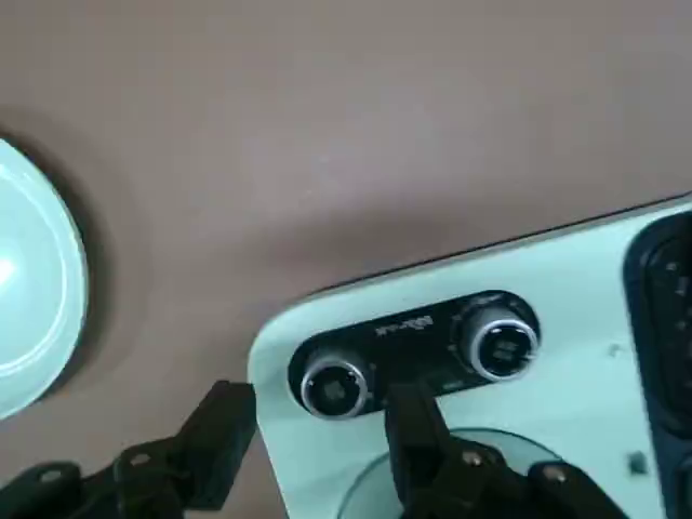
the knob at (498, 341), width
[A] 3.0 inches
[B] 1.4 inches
B
